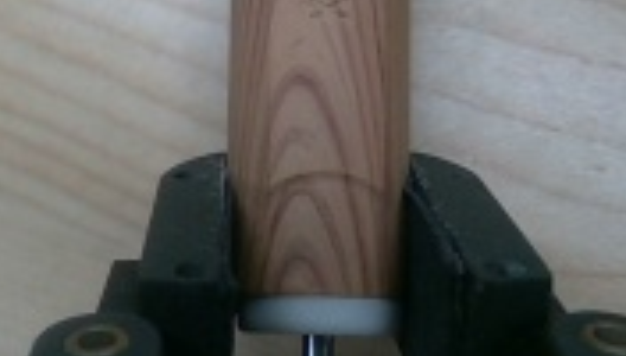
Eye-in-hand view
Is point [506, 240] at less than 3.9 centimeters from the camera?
no
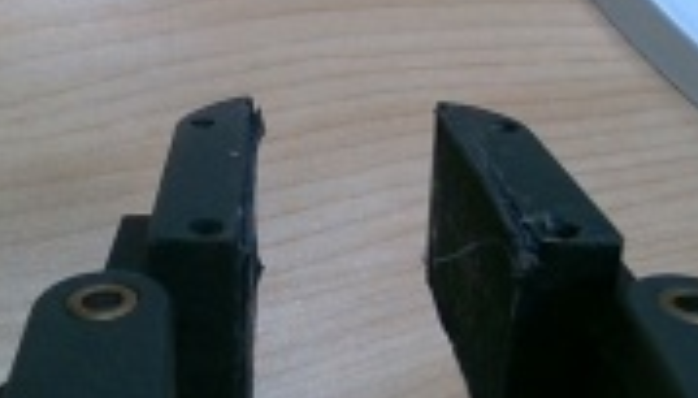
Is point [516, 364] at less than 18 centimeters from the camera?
yes
